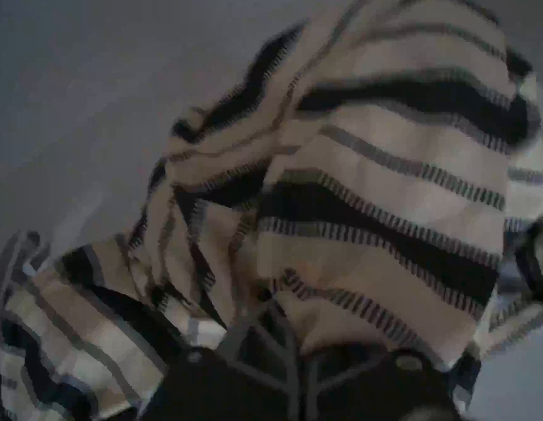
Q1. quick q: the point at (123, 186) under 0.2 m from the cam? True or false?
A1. False

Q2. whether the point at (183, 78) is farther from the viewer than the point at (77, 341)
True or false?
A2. True

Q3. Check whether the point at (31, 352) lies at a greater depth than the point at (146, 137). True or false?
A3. False

